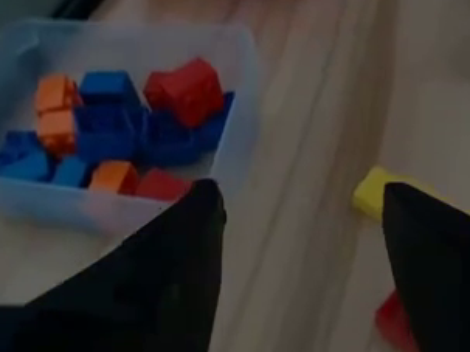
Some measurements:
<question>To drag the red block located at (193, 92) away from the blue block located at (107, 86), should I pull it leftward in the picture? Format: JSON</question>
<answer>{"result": "no"}</answer>
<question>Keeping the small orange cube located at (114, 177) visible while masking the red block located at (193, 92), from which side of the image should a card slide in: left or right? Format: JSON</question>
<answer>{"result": "right"}</answer>
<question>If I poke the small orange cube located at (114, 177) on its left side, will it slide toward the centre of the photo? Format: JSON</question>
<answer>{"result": "yes"}</answer>
